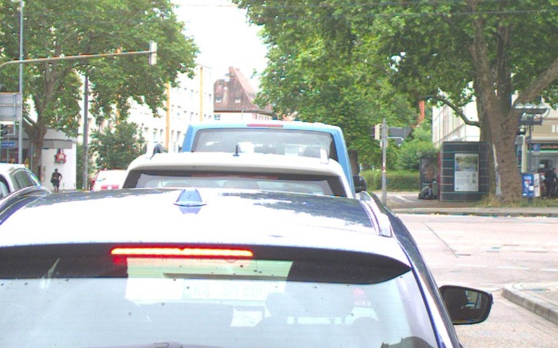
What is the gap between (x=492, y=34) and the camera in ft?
249

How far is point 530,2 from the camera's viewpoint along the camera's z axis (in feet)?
228

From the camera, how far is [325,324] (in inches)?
201

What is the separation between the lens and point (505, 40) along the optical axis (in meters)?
76.3

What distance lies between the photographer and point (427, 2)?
3062 inches

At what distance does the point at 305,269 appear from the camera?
4.61m

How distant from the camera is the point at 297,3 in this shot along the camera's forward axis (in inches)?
2838
